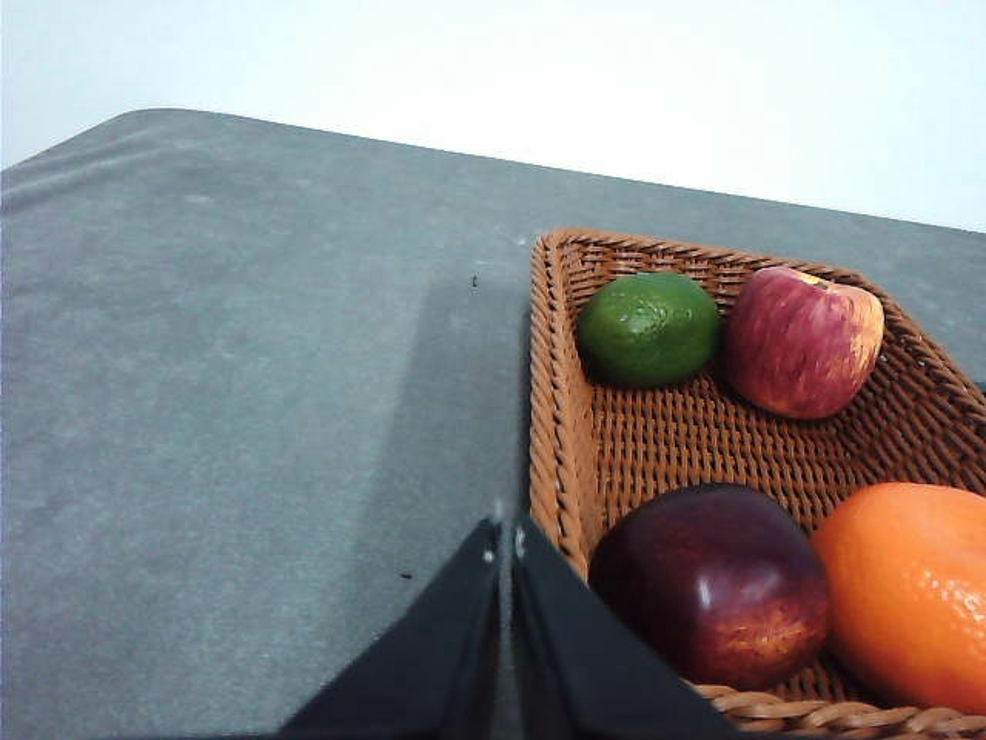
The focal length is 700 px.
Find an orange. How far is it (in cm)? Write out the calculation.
Location: (909, 592)
Endpoints: (899, 483), (899, 699)
Apparent size = 699 − 483 = 216 px
Real size ≈ 6.9 cm
Depth = focal length × real size / apparent size = 700 × 6.9 / 216 = 22.4 cm
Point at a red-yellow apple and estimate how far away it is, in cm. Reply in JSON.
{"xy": [801, 341], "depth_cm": 32.6}
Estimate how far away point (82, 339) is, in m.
0.351
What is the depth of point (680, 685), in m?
0.076
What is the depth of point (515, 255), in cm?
52.0
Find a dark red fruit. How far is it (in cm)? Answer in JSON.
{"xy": [712, 583], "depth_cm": 19.1}
